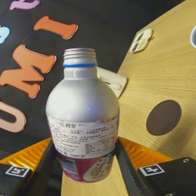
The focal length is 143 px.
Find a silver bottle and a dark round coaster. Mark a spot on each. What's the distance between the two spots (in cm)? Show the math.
Silver bottle: at (82, 102), depth ≈ 9.9 cm
Dark round coaster: at (163, 117), depth ≈ 20.7 cm
Difference in the image plane ≈ 14.5 cm
Depth difference = 20.7 − 9.9 = 10.8 cm
Total distance = √(difference in the image plane² + depth difference²) = √(14.5² + 10.8²) = 18.1 cm
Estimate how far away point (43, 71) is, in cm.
77.7
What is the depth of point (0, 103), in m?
0.801
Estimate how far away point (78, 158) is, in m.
0.108
